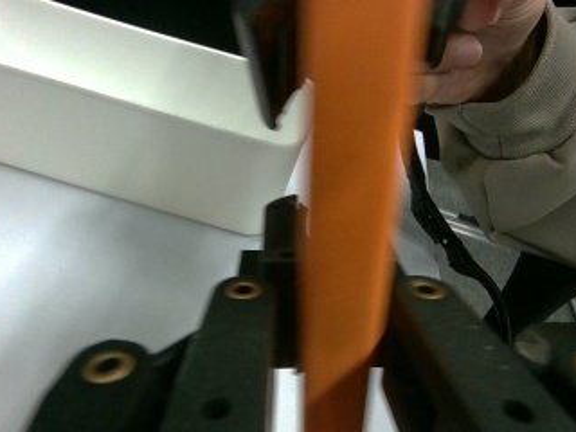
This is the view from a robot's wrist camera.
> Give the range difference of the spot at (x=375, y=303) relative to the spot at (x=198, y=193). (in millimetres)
-205 mm
